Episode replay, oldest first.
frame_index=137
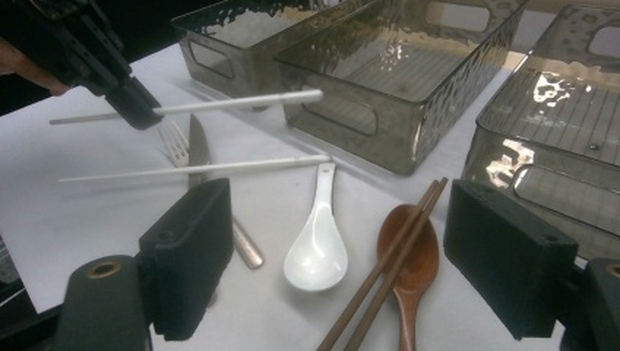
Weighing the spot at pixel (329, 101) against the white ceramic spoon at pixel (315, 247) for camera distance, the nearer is the white ceramic spoon at pixel (315, 247).
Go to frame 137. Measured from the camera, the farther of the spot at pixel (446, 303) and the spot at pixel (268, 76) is the spot at pixel (268, 76).
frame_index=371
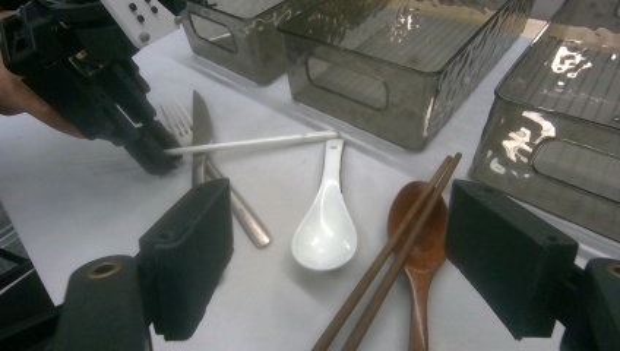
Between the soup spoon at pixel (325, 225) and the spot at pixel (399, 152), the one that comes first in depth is the soup spoon at pixel (325, 225).
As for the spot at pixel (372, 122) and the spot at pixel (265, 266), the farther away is the spot at pixel (372, 122).
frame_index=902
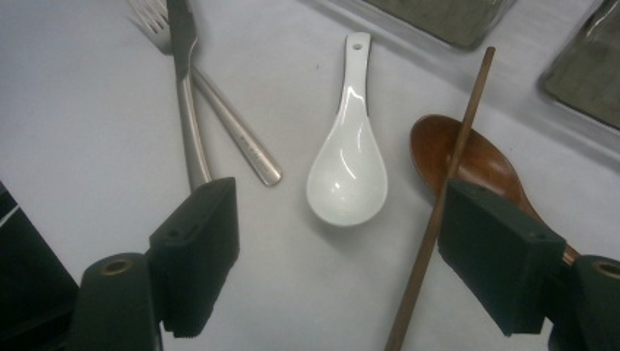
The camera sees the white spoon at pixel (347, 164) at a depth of 17.5 cm.
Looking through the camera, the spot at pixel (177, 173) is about 20.4 cm away.
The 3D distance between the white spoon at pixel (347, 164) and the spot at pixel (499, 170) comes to 7.8 cm.
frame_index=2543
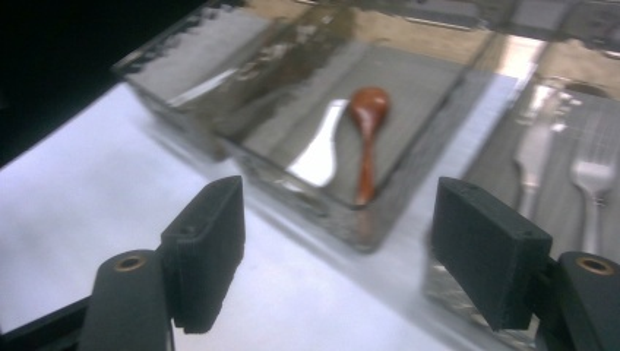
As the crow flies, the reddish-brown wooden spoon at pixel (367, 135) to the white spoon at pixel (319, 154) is 5.1 cm.
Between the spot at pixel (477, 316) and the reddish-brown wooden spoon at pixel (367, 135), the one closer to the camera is the spot at pixel (477, 316).
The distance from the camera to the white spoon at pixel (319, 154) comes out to 29.8 cm.
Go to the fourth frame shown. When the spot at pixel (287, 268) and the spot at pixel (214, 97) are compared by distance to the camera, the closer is the spot at pixel (287, 268).
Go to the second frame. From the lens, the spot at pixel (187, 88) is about 37.7 cm away.
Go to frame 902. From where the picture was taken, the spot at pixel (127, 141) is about 21.8 cm away.
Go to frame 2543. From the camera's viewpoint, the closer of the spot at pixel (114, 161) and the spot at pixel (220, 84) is the spot at pixel (220, 84).
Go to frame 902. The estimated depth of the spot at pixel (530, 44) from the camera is 19.5 cm.
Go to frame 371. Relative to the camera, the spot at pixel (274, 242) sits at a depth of 22.9 cm.
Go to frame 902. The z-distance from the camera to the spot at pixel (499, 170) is 16.2 cm.
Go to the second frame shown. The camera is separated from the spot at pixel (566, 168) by 20.6 cm.
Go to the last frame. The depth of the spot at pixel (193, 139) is 33.9 cm.
